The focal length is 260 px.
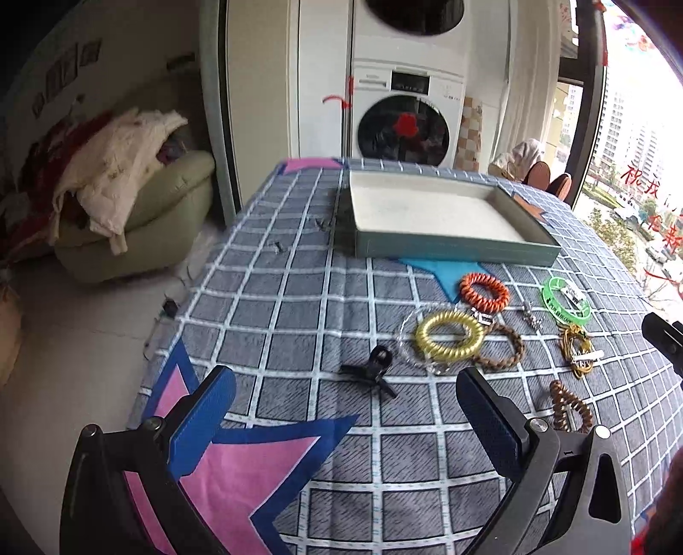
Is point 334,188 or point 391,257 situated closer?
point 391,257

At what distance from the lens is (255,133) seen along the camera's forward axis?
0.921m

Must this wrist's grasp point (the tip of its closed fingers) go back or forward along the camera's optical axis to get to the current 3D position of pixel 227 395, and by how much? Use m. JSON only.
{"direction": "back", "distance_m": 0.032}

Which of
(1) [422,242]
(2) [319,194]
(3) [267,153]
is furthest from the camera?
(3) [267,153]

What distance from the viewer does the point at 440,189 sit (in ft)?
1.394

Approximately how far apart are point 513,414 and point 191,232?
43.49 inches

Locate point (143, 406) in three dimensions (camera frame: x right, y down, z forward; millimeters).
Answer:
(-155, 88, 145)

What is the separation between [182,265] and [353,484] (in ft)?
4.259

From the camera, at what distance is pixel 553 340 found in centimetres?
20.2

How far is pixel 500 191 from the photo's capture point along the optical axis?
1.339 feet

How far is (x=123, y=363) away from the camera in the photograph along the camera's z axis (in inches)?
28.82

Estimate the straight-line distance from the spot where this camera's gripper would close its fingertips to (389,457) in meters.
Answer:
0.074

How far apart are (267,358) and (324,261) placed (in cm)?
12.4

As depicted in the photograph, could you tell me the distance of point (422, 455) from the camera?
139 mm

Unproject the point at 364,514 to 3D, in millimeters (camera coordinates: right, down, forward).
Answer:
(11, 128, 111)

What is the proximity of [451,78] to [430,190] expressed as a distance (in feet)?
3.617

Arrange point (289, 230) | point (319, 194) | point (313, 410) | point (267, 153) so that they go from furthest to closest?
point (267, 153) > point (319, 194) > point (289, 230) > point (313, 410)

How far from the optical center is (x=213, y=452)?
134 millimetres

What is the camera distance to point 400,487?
0.123 m

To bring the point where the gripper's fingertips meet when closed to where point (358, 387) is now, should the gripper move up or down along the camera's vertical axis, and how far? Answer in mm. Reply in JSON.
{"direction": "down", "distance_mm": 32}

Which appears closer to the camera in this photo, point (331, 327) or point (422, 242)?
point (331, 327)

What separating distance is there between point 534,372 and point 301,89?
1.424 m

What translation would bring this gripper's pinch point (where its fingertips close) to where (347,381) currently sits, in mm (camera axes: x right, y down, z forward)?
(2, 28, 48)

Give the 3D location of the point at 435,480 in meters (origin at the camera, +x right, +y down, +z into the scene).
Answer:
(0.056, 0.117, 0.126)

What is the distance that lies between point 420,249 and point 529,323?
14.3 centimetres

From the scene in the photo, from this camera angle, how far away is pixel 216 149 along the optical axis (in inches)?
37.67

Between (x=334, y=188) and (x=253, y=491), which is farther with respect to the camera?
(x=334, y=188)
